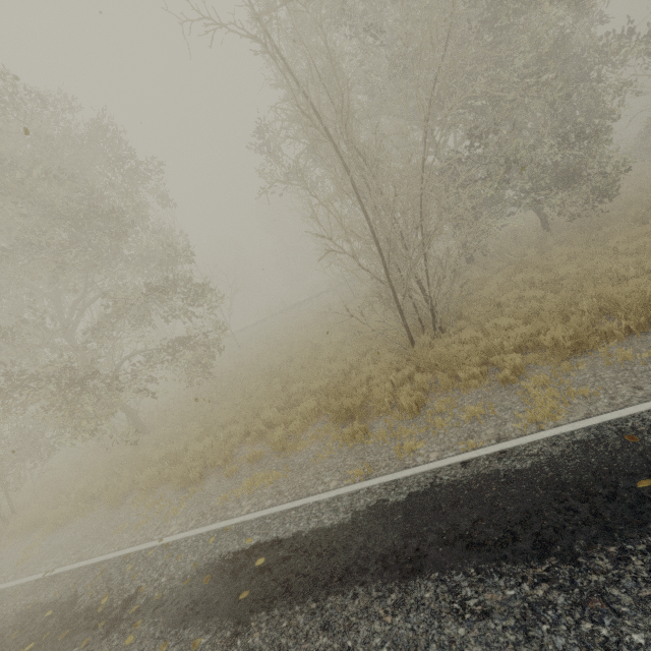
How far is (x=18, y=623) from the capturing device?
634 centimetres

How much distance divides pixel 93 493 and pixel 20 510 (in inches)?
181

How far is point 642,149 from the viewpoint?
81.0 feet

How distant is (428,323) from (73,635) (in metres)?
10.7

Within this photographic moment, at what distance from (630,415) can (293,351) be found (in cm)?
1350

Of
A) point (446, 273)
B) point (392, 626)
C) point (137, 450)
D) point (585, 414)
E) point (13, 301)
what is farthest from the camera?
point (13, 301)

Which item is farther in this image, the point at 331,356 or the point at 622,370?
the point at 331,356

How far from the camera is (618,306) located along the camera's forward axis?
708cm

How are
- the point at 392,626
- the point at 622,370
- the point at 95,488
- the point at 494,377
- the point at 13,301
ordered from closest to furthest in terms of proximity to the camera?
1. the point at 392,626
2. the point at 622,370
3. the point at 494,377
4. the point at 95,488
5. the point at 13,301

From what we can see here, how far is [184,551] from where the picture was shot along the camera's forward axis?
20.2 feet

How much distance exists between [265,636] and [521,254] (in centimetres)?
1660

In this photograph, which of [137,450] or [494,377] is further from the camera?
[137,450]

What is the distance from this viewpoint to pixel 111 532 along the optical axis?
8.50 meters

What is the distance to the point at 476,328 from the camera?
9.71m

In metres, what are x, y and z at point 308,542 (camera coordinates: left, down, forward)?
(0.26, 3.34, 5.00)

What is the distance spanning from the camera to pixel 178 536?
266 inches

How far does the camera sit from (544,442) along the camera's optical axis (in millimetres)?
4820

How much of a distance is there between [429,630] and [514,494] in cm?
191

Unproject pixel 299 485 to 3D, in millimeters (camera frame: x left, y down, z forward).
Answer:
(540, 3338, 6781)

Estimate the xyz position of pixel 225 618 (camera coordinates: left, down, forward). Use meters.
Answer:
(1.35, 3.95, 4.38)

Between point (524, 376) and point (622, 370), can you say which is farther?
point (524, 376)

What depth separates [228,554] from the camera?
5.54 m
